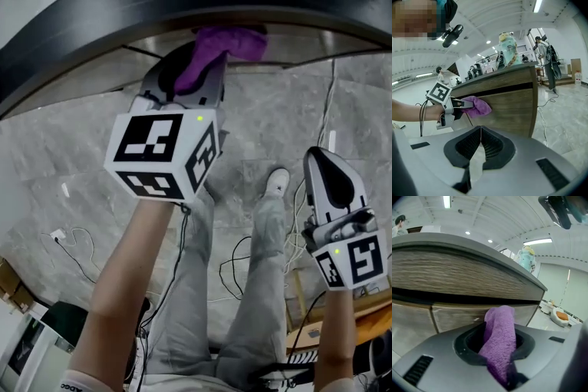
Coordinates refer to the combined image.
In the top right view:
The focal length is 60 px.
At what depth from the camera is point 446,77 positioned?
166.74 inches

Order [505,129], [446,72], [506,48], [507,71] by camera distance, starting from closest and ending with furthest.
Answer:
[507,71], [506,48], [505,129], [446,72]

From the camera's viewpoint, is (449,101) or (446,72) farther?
(446,72)

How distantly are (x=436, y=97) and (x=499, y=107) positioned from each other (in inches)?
9.58

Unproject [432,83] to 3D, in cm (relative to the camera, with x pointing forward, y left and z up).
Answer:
(331.1, 458.3, 123.9)

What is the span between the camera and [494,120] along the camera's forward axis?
301 millimetres

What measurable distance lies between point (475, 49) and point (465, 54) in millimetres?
663

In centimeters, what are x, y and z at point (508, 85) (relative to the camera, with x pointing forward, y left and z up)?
(21.1, -6.9, 4.5)

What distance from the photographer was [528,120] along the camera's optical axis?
237 millimetres

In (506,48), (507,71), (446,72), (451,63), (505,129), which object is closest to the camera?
(507,71)

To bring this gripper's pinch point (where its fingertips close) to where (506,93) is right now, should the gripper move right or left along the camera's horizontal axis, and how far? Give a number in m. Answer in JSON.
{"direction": "right", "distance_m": 0.087}

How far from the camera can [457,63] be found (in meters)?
3.156

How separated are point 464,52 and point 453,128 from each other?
3.756 meters

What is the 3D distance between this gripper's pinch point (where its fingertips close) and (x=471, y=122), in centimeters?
31.2

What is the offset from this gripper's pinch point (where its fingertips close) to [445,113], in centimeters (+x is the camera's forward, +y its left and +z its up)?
(4.5, 11.8, 0.5)

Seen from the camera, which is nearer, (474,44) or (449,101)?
(449,101)

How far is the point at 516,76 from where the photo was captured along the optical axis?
19.3 cm

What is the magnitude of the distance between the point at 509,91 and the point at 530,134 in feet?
0.878

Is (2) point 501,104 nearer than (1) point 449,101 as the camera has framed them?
No

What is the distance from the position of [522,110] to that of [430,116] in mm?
350

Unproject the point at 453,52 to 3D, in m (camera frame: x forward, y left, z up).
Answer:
(2.388, 1.939, 2.626)

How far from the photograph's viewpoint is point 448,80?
4406 millimetres

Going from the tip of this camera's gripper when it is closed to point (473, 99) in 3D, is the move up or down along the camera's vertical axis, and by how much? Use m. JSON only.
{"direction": "up", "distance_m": 0.046}

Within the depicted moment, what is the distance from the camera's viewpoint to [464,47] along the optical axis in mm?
2437

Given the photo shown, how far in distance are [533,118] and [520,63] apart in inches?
10.38

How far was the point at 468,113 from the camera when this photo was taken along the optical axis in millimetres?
262

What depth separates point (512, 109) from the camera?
0.806 ft
